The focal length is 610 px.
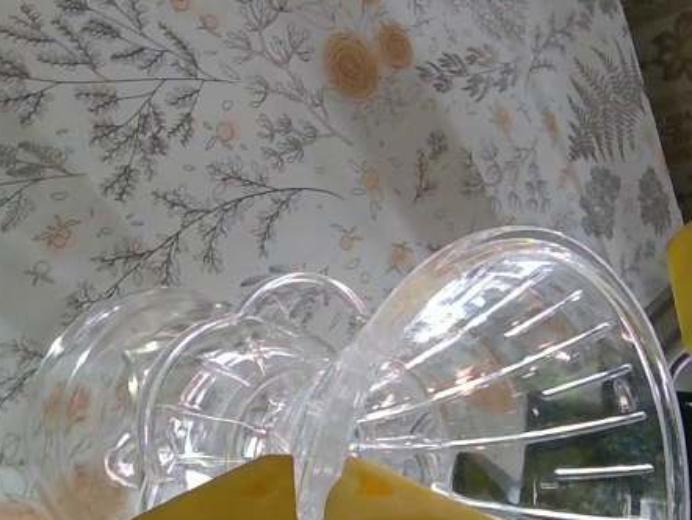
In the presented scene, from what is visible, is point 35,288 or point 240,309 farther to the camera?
point 240,309

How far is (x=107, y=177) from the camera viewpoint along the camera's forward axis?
0.841ft

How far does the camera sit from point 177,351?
0.267 meters

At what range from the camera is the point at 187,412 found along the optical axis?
0.868 ft

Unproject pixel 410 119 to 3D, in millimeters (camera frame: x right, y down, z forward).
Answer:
(39, -86, 379)

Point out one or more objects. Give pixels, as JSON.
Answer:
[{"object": "clear dripper", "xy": [526, 406]}]

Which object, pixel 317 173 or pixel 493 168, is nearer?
pixel 317 173

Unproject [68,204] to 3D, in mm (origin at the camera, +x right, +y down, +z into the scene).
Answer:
(-115, -23, 244)

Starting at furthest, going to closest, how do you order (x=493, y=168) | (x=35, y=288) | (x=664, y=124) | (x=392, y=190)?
(x=664, y=124)
(x=493, y=168)
(x=392, y=190)
(x=35, y=288)

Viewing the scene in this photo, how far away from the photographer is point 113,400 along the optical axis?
0.816ft

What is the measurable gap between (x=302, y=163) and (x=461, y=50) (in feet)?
0.535

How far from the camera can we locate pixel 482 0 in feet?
1.435

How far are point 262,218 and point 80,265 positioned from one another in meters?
0.093

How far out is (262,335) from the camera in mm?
294

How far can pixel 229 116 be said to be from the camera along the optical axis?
29.8 centimetres

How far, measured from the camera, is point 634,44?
0.631 metres

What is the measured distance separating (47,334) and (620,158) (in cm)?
47.7

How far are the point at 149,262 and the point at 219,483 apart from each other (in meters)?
0.200
